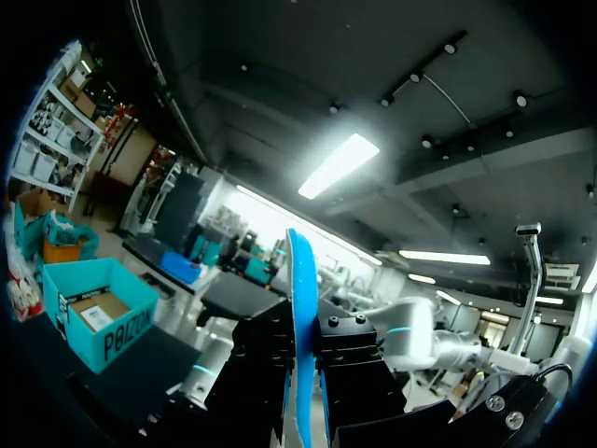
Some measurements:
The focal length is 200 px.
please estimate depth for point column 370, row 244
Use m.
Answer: 4.770
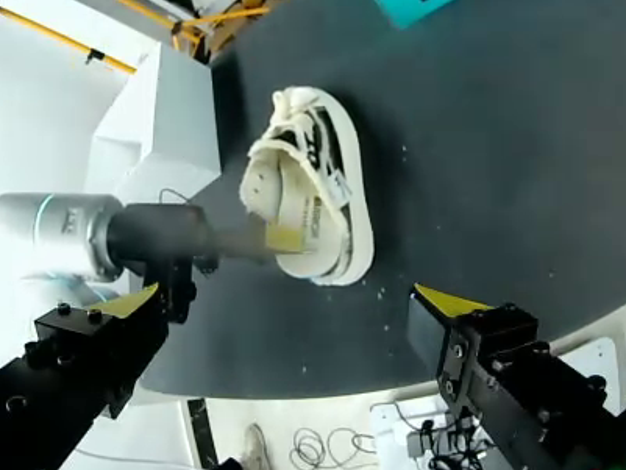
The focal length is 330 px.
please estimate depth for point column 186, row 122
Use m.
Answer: 0.523
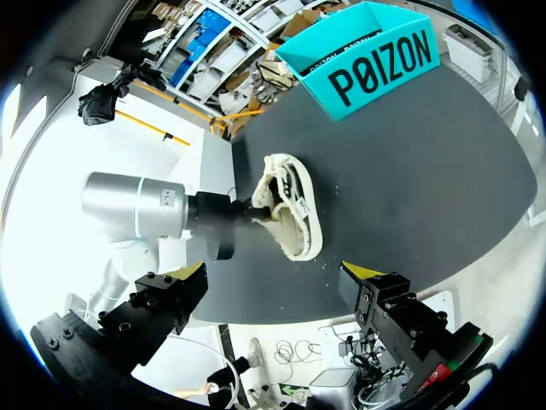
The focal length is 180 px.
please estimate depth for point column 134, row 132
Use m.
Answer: 1.424
